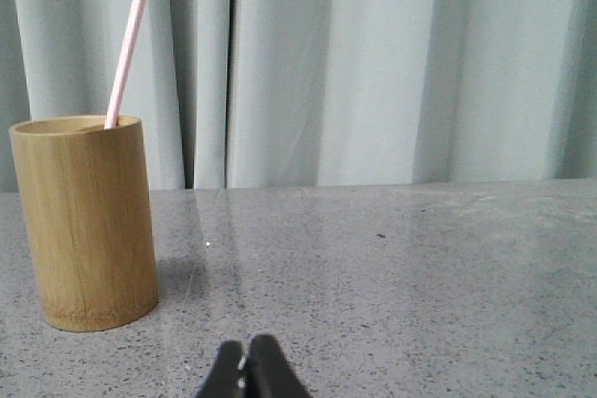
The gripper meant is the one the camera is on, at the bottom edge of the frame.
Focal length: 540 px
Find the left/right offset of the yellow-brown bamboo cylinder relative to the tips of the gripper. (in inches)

4.0 to the left

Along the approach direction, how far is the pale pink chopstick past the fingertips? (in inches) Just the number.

11.9

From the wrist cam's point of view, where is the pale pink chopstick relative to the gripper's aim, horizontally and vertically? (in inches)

3.5 to the left, then 1.9 up

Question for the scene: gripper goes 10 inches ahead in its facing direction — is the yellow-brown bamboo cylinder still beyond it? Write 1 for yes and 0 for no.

0

